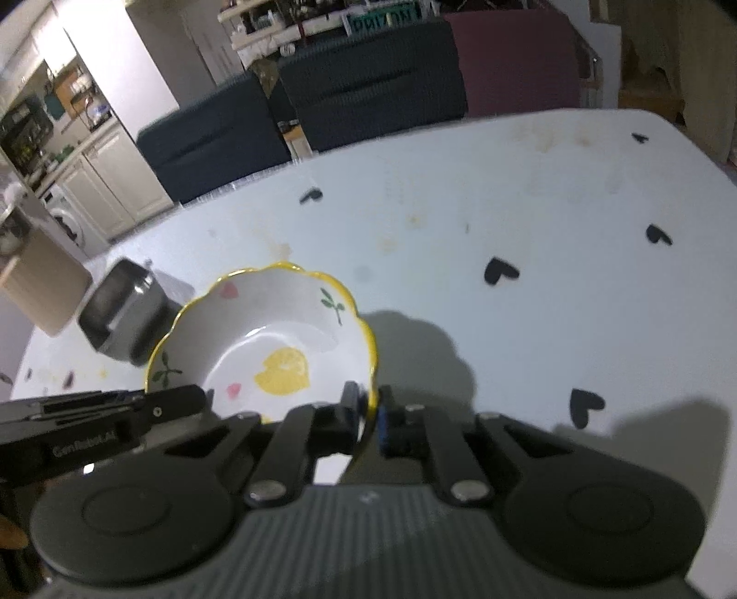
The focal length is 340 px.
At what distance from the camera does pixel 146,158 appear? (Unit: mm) 684
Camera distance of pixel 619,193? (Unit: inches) 9.7
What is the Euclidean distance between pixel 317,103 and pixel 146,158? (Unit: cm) 47.2
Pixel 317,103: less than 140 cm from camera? Yes.
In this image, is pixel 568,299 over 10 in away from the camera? No.
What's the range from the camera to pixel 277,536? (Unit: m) 0.045
